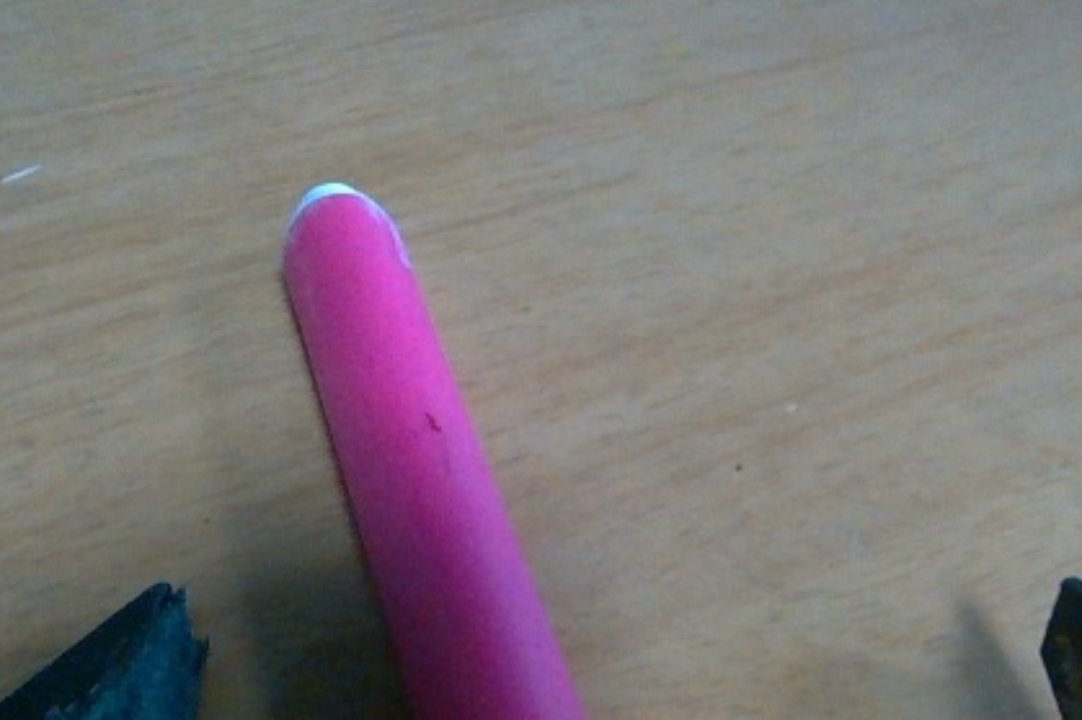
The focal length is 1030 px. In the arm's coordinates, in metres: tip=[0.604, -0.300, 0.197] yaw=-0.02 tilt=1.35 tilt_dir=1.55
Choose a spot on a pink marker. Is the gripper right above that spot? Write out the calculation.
Pink marker: pixel (463, 623)
Spot straight below the gripper: (590, 690)
Offset right in the picture ≈ -0.013 m
Offset up in the picture ≈ -0.001 m
Picture right, in the arm's axes = (cos(yaw), sin(yaw)) = (cos(-0.02), sin(-0.02)) = (1.000, -0.020)
Picture up, in the arm's axes = (-sin(yaw), cos(yaw)) = (0.020, 1.000)
Move = offset right × picture right + offset up × picture up = -0.013 × (1.000, -0.020) + (-0.001) × (0.020, 1.000) = (-0.013, -0.001) m
Target = tip + move = (0.604, -0.300) + (-0.013, -0.001) = (0.591, -0.301) m
Distance to move = √((-0.013)² + (-0.001)²) = 0.013 m
Lined up (within 0.02 m)? 0.013 < 0.02, so yes
